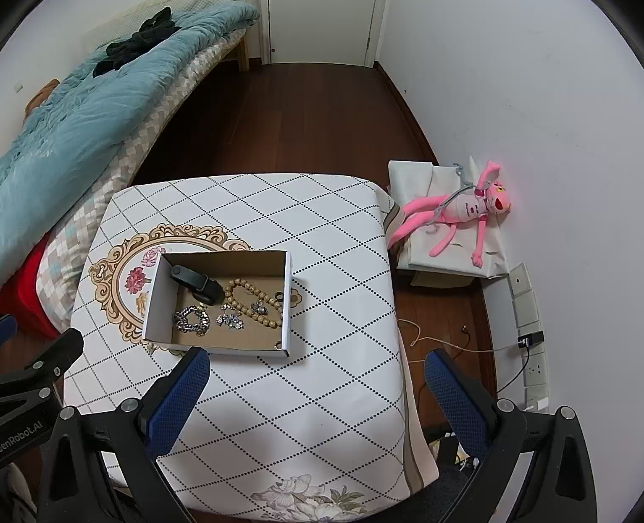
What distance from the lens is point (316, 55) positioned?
1.656 meters

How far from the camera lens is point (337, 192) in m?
0.451

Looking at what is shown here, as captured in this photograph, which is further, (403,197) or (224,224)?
(403,197)

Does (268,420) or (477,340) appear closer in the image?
(268,420)

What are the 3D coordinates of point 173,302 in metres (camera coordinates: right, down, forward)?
(-0.216, 0.058, 0.330)

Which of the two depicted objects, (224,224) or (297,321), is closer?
(297,321)

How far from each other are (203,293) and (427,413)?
75.2 centimetres

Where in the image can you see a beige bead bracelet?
(251, 299)

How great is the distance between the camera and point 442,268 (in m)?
0.676

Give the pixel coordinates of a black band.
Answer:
(196, 281)

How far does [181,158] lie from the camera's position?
109.3cm

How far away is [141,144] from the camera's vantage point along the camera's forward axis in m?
0.545

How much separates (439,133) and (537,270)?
2.581 feet

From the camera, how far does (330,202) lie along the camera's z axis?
440mm

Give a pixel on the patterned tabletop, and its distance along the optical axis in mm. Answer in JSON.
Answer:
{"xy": [318, 410], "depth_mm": 292}

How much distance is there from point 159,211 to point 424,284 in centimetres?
74.5

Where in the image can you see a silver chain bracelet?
[192, 320]

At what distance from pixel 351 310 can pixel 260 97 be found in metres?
1.588

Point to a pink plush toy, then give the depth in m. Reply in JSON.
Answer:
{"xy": [457, 211], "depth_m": 0.715}

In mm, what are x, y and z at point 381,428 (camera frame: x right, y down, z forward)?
(80, 217, 281)

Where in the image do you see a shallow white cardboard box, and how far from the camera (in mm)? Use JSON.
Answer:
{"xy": [155, 299], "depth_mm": 281}

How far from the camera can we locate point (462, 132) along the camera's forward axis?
2.698ft

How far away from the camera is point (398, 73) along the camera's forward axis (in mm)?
1345
